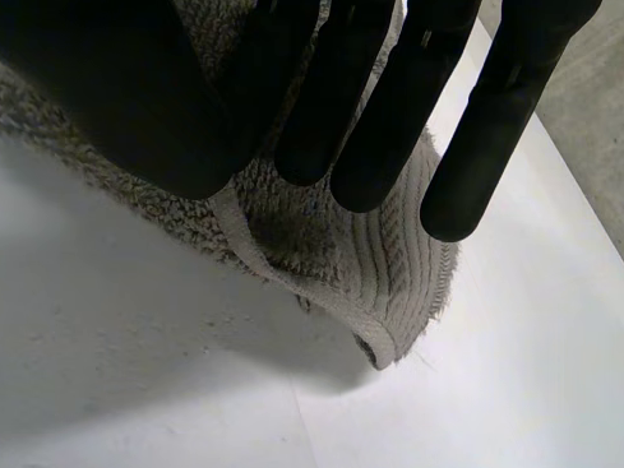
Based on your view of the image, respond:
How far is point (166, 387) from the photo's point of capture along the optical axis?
123 millimetres

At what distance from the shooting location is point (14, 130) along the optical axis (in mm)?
126

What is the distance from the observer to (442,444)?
7.11 inches

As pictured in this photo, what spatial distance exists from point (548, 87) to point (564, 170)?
119 millimetres

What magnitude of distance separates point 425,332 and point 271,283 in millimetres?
78

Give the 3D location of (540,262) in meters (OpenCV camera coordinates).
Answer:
(0.156, 0.019, 0.347)

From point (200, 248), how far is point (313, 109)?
0.052m

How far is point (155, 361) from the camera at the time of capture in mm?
124

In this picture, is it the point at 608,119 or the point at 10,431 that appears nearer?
the point at 10,431

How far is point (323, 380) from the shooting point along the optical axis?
0.514 ft

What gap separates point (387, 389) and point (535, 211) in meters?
0.278

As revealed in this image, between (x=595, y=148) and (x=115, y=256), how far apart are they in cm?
60.4

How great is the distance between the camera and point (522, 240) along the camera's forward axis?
0.342 meters

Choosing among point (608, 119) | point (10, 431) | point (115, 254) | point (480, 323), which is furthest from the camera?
point (608, 119)

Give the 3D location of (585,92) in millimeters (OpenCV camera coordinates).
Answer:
(322, -167, 597)

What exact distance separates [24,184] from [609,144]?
24.44 inches

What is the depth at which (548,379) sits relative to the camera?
0.264 m

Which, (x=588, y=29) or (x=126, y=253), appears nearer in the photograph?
(x=126, y=253)

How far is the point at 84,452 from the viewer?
10.5 cm

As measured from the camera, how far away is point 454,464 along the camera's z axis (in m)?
0.180

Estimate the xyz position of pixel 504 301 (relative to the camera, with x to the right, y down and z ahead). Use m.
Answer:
(0.103, 0.036, 0.272)

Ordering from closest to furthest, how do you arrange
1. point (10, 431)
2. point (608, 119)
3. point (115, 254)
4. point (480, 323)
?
point (10, 431) < point (115, 254) < point (480, 323) < point (608, 119)
